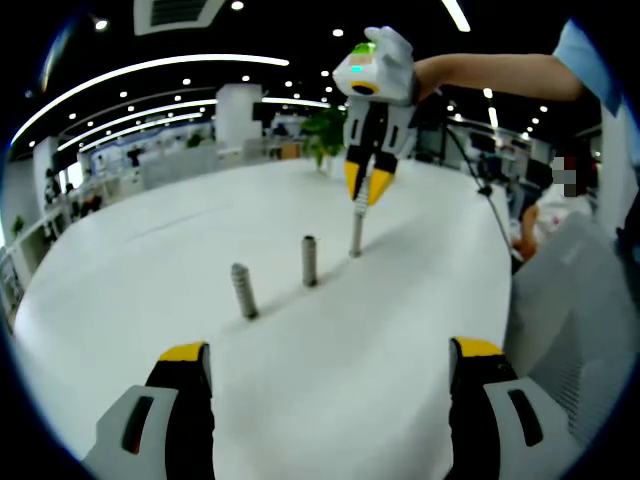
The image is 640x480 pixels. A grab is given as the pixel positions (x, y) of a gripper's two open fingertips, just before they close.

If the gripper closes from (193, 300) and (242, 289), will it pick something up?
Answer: No

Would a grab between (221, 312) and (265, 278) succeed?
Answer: Yes

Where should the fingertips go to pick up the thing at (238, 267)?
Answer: [[219, 299], [271, 288]]

